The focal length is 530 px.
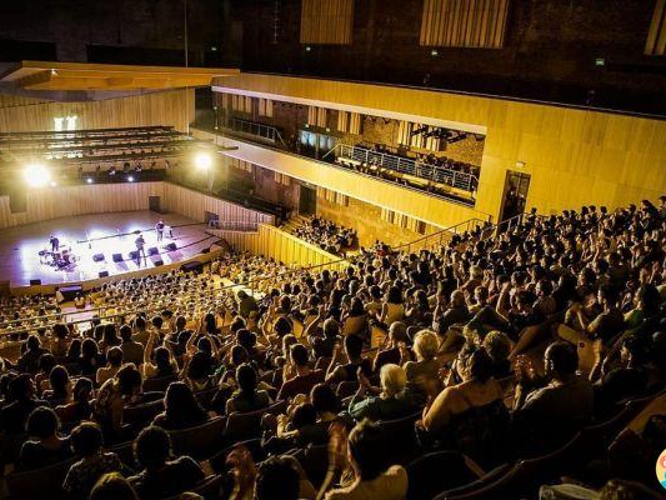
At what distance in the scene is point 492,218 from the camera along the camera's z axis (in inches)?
530

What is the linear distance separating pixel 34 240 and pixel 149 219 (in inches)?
191

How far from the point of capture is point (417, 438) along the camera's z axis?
10.4 feet

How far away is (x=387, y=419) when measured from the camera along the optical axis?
341 centimetres

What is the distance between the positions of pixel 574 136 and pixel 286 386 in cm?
979

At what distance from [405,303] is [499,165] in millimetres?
7558

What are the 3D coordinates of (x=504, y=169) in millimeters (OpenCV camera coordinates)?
(4230, -1991, 13073)

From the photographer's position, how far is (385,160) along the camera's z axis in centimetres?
1728

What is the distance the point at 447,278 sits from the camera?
749 centimetres

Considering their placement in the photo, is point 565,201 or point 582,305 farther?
point 565,201

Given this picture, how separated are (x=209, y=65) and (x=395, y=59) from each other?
10.2 m

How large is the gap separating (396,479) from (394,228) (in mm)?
16134

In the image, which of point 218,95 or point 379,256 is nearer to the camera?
point 379,256

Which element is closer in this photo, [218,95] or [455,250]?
[455,250]

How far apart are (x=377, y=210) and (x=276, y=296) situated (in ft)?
33.8

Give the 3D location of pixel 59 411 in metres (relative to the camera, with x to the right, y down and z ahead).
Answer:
(-2.17, 1.28, 4.24)

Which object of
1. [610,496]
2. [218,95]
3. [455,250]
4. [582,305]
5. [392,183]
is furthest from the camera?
[218,95]

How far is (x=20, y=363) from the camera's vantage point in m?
6.01

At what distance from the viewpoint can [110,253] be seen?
20075 millimetres

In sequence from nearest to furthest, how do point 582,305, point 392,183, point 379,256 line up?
1. point 582,305
2. point 379,256
3. point 392,183

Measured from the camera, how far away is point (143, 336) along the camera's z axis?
6819mm

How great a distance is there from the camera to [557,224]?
10.1 meters

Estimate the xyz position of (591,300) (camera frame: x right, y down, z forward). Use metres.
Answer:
(2.70, 0.53, 5.52)
